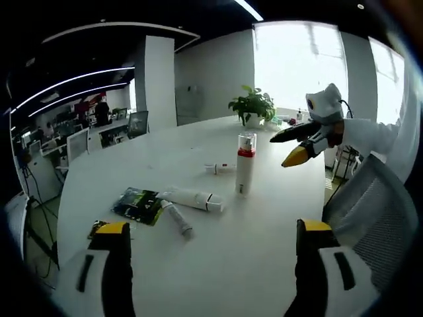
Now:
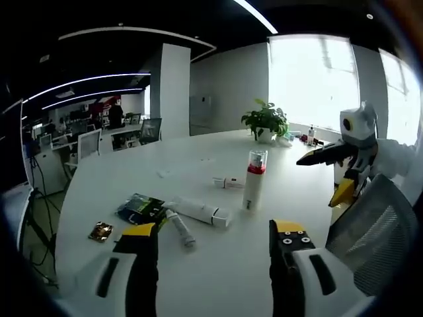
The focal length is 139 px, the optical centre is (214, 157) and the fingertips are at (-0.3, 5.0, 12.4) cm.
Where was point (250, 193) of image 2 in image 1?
[241, 177]
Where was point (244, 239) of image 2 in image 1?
[240, 223]
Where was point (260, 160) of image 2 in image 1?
[250, 143]
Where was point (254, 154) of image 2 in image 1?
[244, 137]
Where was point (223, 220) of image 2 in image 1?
[218, 205]
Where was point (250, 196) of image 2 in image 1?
[242, 180]
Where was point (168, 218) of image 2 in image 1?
[164, 209]
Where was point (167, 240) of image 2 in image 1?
[164, 230]
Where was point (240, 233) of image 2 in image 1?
[235, 217]
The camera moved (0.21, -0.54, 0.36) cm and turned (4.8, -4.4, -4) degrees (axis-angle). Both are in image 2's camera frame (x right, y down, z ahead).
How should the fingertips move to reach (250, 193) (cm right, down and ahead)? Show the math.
In image 1: (241, 177)
Lens distortion: small
Without the rotation = (241, 177) rotated by (-4.8, 4.4, 4) degrees = (251, 192)
Disparity in x = 251 - 250 = 1 px, too small to triangulate
Depth: about 31.5 cm
Right of the camera: about 8.5 cm
Down from the camera: about 8.4 cm
Offset = (right, down, depth) - fingertips = (8.5, 8.4, 31.5) - (-0.3, 5.0, 12.4) = (8.8, 3.4, 19.1) cm
Would closing now pinch that exact spot? no
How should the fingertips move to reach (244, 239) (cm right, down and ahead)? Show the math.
In image 1: (240, 223)
Lens distortion: too large to triangulate
Depth: about 25.4 cm
Right of the camera: about 6.3 cm
Down from the camera: about 17.3 cm
Offset = (right, down, depth) - fingertips = (6.3, 17.3, 25.4) - (-0.3, 5.0, 12.4) = (6.6, 12.3, 13.0) cm
Would closing now pinch that exact spot? no
